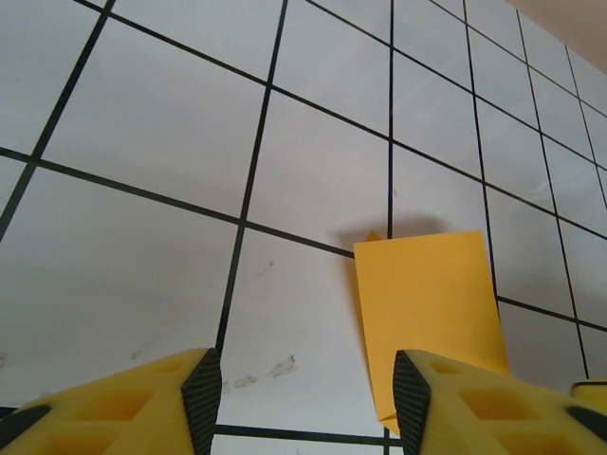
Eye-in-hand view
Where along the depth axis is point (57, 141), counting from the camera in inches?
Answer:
about 7 inches
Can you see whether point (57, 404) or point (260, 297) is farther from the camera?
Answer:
point (260, 297)
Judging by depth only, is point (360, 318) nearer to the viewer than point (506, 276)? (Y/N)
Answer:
Y
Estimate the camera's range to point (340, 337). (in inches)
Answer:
about 8 inches
